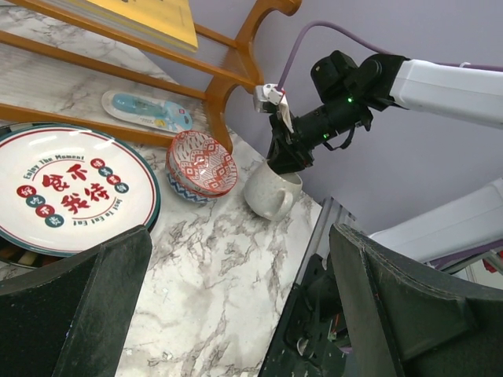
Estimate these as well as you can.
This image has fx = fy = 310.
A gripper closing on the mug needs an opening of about 91 mm.
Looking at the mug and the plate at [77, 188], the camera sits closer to the plate.
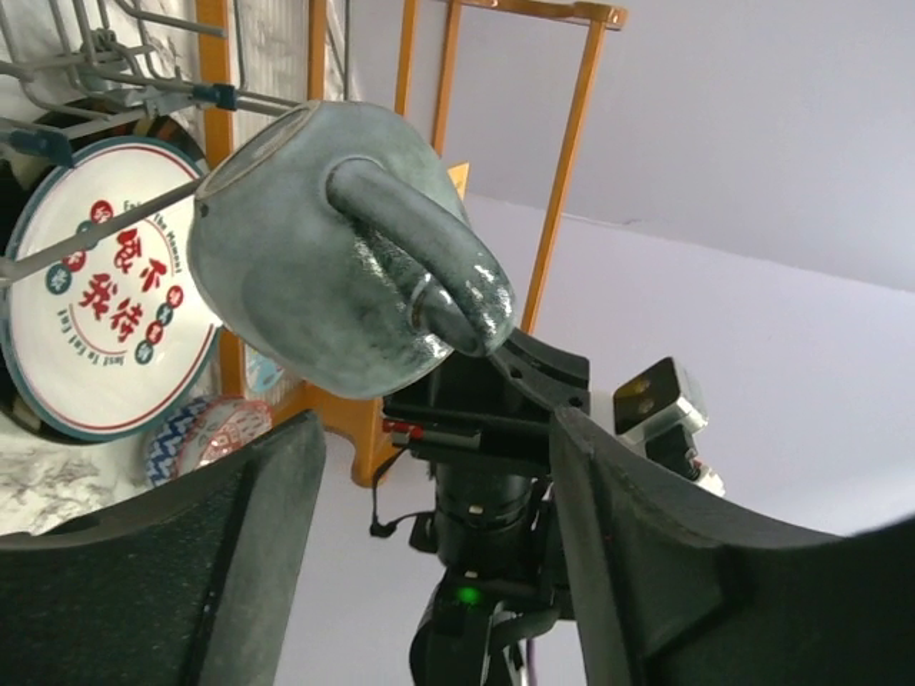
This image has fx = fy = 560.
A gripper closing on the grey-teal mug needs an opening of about 87 mm.
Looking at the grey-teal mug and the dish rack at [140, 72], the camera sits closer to the grey-teal mug.
